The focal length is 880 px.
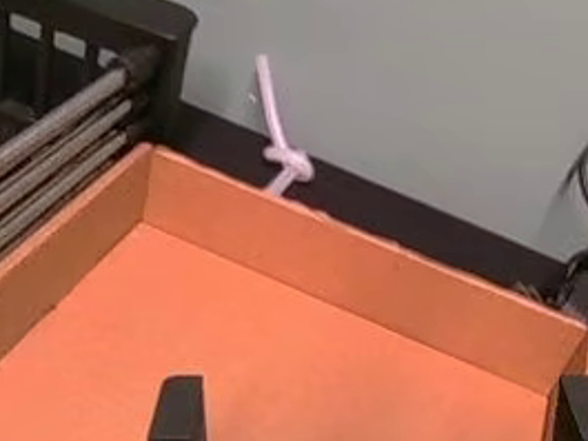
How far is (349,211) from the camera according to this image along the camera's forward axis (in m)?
0.43

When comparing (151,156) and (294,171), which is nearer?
(151,156)

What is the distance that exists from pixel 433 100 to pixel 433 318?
124mm

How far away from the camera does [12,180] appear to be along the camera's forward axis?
0.966 feet

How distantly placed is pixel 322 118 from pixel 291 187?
4.7cm

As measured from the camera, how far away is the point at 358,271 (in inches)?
14.20

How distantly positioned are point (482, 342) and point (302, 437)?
0.09 m

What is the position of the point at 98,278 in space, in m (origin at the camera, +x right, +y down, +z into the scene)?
(-0.077, 0.022, 0.358)

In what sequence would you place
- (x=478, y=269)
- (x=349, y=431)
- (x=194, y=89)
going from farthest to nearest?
(x=194, y=89)
(x=478, y=269)
(x=349, y=431)

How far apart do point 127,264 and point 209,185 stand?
0.05 meters

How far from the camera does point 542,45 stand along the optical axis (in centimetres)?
39.3

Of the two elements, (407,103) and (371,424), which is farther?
(407,103)

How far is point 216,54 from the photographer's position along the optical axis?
1.545 feet

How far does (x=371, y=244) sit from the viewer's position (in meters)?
0.35

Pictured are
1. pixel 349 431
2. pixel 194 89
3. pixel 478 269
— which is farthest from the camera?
pixel 194 89

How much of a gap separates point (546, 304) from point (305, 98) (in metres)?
0.17

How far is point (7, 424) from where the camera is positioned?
0.30 metres

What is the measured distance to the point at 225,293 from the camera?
0.37 metres

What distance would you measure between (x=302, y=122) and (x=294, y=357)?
0.16 metres

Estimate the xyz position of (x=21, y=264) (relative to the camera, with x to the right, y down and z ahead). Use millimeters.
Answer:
(-91, 14, 303)

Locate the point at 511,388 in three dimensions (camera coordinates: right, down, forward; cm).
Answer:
(8.8, 6.8, 35.4)

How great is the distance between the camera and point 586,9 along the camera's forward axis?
37.8 centimetres
